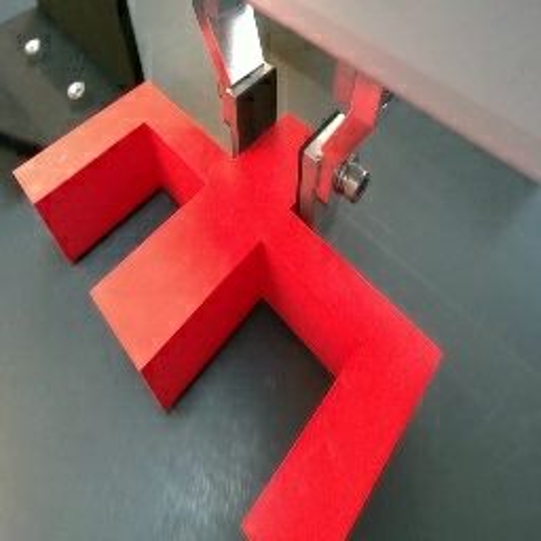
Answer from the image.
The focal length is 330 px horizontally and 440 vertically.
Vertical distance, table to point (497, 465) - 0.0 centimeters
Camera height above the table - 12.9 centimeters
